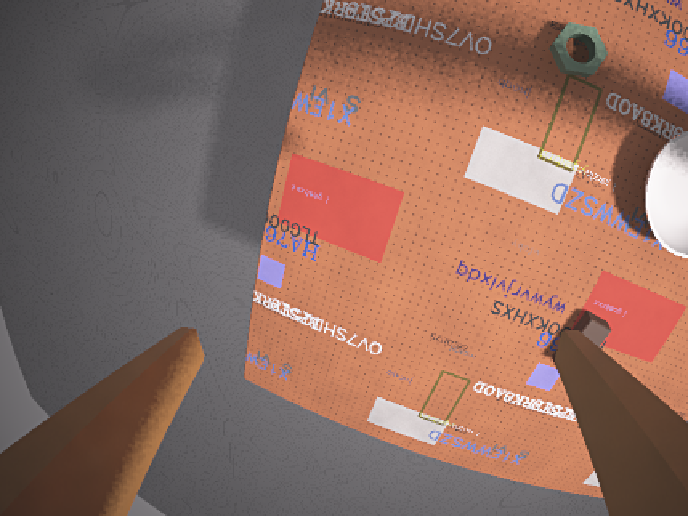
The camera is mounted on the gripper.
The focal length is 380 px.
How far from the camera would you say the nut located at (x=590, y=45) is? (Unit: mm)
209
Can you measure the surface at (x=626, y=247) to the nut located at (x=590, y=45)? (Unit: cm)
17.4
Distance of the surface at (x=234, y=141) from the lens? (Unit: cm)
139.9
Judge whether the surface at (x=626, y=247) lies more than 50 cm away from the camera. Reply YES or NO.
NO
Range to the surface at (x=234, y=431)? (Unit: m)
2.077
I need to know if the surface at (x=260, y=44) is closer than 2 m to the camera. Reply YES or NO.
YES
